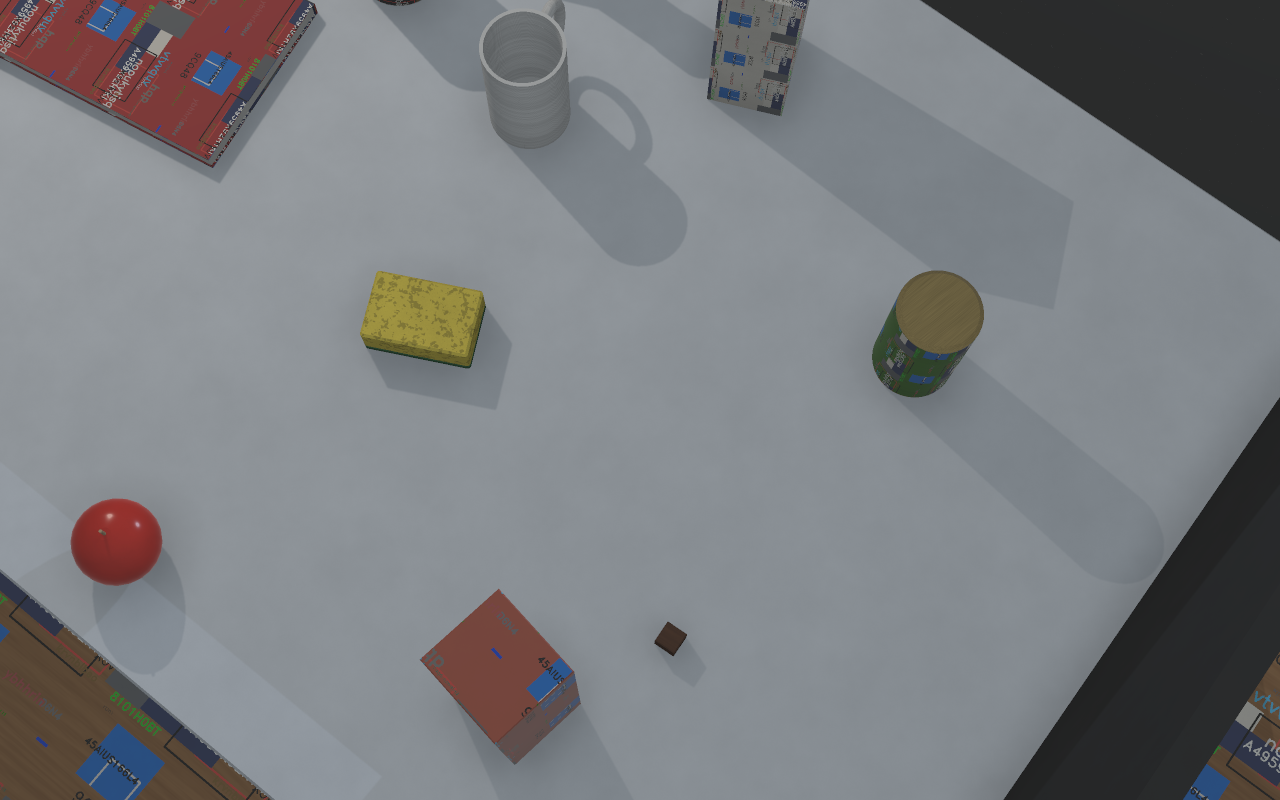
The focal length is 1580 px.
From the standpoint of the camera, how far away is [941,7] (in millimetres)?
1609

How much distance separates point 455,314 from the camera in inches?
49.60

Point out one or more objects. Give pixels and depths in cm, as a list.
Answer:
- mug (527, 59): 132.4 cm
- box (505, 676): 100.6 cm

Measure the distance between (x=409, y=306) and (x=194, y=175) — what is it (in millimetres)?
231

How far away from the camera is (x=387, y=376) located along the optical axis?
50.36 inches

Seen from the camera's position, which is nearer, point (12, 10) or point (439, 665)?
point (439, 665)

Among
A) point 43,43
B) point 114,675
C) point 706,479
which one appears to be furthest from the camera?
point 114,675

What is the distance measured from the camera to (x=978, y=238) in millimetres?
1321

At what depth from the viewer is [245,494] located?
1250 millimetres

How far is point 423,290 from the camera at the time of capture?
126.5cm

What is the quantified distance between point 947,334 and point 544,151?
38.8 centimetres

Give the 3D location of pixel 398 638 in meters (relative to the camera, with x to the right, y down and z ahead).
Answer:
(-0.187, 0.184, 1.219)

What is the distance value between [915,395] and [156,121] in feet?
2.198

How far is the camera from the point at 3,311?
1.290 meters

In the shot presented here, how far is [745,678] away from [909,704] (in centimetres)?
12.7

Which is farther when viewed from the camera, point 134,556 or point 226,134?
point 226,134

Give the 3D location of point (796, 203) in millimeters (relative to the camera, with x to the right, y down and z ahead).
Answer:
(132, -165, 1328)

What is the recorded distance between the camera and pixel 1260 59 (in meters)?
1.359
